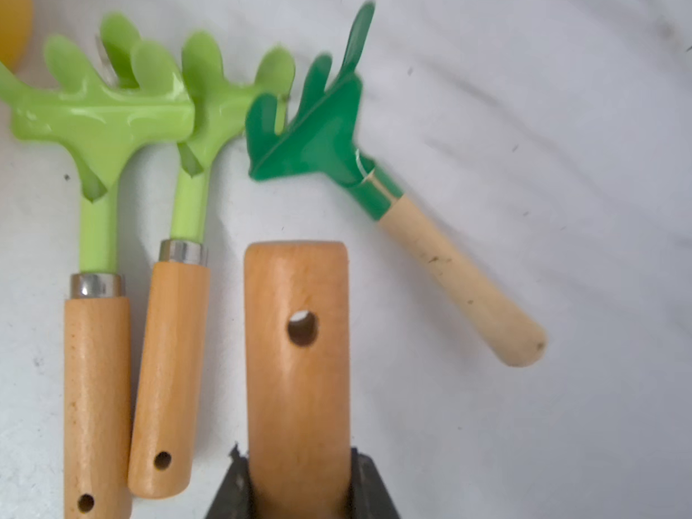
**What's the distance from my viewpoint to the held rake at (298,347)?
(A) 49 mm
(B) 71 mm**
(B) 71 mm

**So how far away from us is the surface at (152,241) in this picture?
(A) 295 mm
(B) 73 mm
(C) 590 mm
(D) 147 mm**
(D) 147 mm

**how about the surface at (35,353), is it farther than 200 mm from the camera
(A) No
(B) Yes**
(A) No

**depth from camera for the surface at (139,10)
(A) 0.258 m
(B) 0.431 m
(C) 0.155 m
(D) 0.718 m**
(C) 0.155 m

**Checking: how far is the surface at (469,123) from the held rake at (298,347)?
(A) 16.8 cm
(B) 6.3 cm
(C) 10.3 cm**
(A) 16.8 cm

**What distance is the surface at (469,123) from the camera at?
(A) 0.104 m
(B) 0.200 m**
(B) 0.200 m

